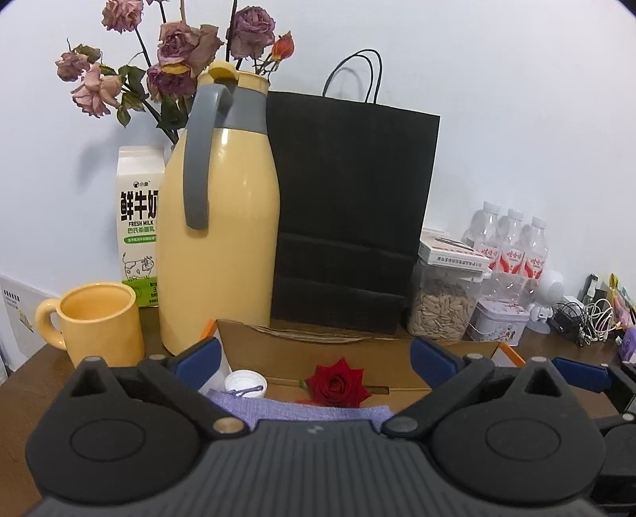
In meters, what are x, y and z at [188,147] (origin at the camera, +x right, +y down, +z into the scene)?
(-0.097, -0.090, 0.200)

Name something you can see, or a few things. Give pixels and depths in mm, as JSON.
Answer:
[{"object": "open cardboard box", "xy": [318, 354], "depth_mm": 285}, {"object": "yellow mug", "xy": [101, 324], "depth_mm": 219}]

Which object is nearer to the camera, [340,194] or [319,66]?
[340,194]

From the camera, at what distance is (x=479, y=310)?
435 millimetres

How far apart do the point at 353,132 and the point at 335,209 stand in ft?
0.361

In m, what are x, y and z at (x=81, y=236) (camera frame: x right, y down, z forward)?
(-0.552, -0.068, 0.538)

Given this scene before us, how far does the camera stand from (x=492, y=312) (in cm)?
41.2

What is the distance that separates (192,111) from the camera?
194 mm

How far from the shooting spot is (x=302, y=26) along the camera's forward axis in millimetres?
403

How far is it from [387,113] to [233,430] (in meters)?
0.400

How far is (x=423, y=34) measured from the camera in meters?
0.396

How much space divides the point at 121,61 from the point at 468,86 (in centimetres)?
70.0

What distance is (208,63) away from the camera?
0.933 feet

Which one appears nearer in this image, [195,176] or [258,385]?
[195,176]

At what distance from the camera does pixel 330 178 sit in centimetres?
39.1

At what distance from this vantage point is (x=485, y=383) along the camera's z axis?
3.09 inches

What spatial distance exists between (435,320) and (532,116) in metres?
0.464

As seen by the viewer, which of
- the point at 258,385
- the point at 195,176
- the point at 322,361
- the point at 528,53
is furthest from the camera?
the point at 528,53
